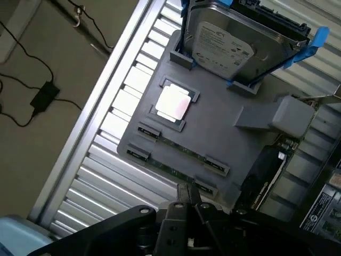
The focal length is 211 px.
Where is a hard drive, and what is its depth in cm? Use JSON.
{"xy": [229, 45], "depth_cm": 20.8}
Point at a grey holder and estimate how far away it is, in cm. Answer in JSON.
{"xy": [213, 122], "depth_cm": 31.2}
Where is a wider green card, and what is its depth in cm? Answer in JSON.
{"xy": [266, 174], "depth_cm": 24.4}
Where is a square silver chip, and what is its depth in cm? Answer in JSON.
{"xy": [174, 101], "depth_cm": 29.8}
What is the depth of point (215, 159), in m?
0.314
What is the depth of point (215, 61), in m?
0.261
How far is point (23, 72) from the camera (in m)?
1.156
